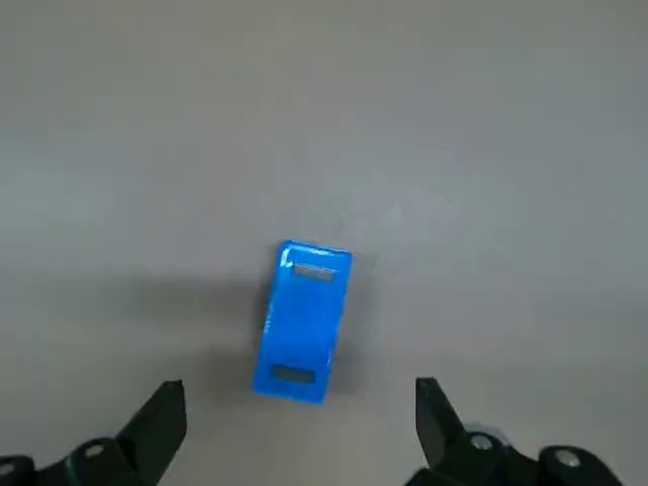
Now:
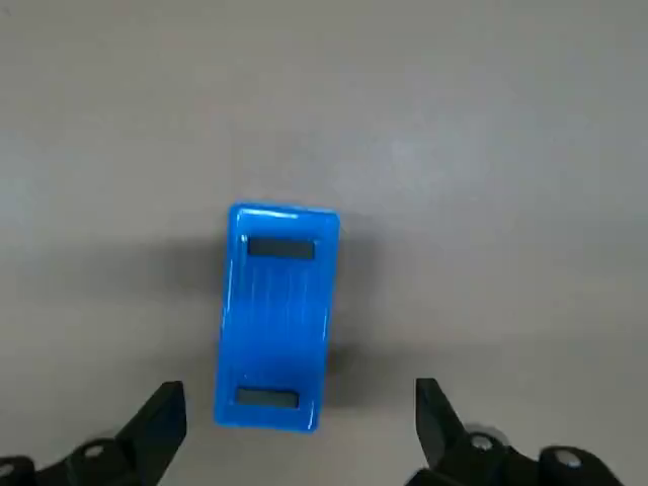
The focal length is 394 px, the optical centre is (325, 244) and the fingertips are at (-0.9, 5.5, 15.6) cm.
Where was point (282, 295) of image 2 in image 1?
[310, 305]
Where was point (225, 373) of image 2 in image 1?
[264, 355]
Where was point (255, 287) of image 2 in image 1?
[293, 298]
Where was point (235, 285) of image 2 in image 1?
[280, 296]
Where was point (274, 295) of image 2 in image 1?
[304, 305]
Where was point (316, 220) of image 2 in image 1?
[338, 256]
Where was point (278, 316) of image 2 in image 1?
[306, 319]
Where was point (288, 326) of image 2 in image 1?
[311, 327]
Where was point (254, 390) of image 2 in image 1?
[284, 368]
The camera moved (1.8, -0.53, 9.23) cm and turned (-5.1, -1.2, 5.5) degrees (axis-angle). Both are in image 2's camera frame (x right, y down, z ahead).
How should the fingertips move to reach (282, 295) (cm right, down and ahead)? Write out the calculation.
In image 1: (310, 305)
Lens distortion: small
Corrected for the turn = (310, 305) rotated by (5.1, 1.2, -5.5) degrees = (323, 270)
Parallax in x = 323 - 282 = 41 px
Pixels from centre = 323 - 325 = -2 px
Depth = (focal length · move right - pixels from centre · move ahead) / parallax = (394 · 1.8 - (-2) · 9.23) / 41 = (709.2 - (-18.46)) / 41 = 727.66 / 41 = 17.7 cm
Right of the camera = (x - centre x) · depth / focal length = (282 - 325) · 17.7 / 394 = -1.9 cm
Down from the camera = (y - centre y) · depth / focal length = (295 - 244) · 17.7 / 394 = 2.3 cm
Offset = (right, down, depth) - fingertips = (-1.9, 2.3, 17.7) - (-0.9, 5.5, 15.6) = (-1.0, -3.2, 2.1) cm
Is that point where the fingertips would close? no
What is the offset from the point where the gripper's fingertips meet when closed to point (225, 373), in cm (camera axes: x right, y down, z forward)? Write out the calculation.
In image 1: (264, 355)
Lens distortion: small
Corrected for the turn = (264, 355) rotated by (5.1, 1.2, -5.5) degrees = (283, 323)
Parallax in x = 283 - 225 = 58 px
Pixels from centre = 283 - 325 = -42 px
Depth = (focal length · move right - pixels from centre · move ahead) / parallax = (394 · 1.8 - (-42) · 9.23) / 58 = (709.2 - (-387.66)) / 58 = 1096.86 / 58 = 18.9 cm
Right of the camera = (x - centre x) · depth / focal length = (225 - 325) · 18.9 / 394 = -4.8 cm
Down from the camera = (y - centre y) · depth / focal length = (373 - 244) · 18.9 / 394 = 6.2 cm
Offset = (right, down, depth) - fingertips = (-4.8, 6.2, 18.9) - (-0.9, 5.5, 15.6) = (-3.9, 0.7, 3.3) cm
Is that point where the fingertips would close? no
